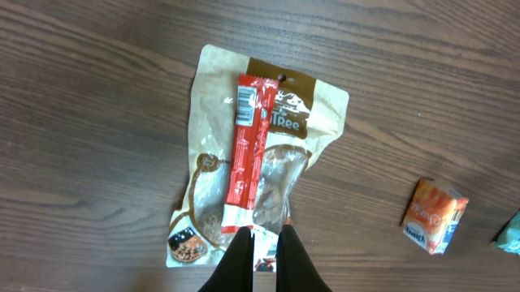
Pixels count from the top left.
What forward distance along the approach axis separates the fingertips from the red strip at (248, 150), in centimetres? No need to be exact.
about 14 centimetres
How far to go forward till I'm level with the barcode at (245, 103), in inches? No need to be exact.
about 6 inches
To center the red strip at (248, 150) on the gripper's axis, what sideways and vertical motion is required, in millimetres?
left by 10 millimetres; down by 36 millimetres
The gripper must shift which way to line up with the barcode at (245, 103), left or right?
left
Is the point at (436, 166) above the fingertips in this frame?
yes
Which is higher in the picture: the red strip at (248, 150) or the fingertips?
the red strip at (248, 150)
